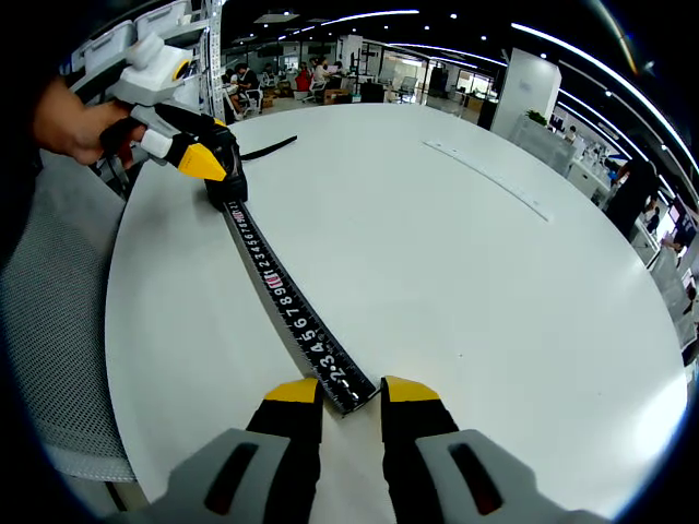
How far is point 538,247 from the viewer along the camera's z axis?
9.14 inches

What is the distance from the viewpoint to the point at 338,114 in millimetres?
550

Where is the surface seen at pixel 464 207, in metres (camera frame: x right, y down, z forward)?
(0.141, -0.079, 0.262)

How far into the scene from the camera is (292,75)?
3.762 metres

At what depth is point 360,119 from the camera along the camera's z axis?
51.7 centimetres

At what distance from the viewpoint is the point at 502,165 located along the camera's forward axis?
0.425 metres

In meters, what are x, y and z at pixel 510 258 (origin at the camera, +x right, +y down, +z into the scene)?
(0.172, -0.013, 0.211)

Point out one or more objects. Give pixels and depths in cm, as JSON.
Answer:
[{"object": "blade", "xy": [286, 307], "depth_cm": 14.5}]

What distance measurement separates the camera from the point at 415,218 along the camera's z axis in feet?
0.772

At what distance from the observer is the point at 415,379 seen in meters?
0.130

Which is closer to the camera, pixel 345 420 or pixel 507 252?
pixel 345 420

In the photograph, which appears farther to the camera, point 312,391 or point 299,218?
point 299,218

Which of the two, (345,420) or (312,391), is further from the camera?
(345,420)

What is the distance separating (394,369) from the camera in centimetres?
13.4

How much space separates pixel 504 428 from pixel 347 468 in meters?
0.106

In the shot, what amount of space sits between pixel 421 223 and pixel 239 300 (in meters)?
0.187

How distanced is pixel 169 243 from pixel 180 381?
0.502ft

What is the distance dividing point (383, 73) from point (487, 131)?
5.153 m
